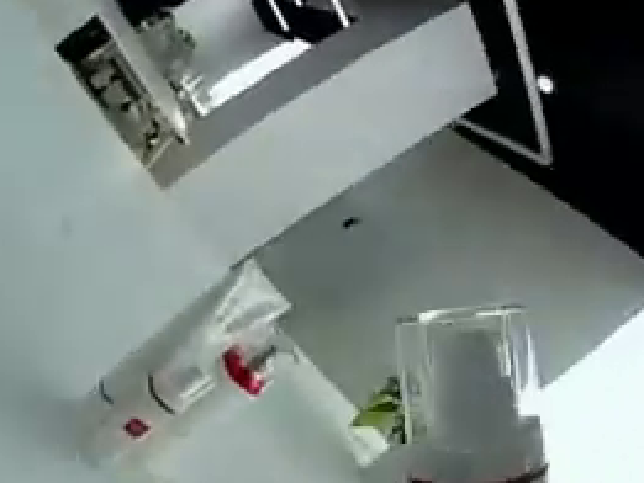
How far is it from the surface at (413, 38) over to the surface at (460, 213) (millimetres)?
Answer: 1253
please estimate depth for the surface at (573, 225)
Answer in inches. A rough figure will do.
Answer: 119
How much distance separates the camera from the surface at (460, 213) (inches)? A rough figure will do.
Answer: 135
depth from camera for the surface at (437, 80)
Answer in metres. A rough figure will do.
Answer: 2.94
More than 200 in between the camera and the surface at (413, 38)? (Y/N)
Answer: N
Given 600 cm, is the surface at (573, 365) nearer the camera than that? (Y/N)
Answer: Y
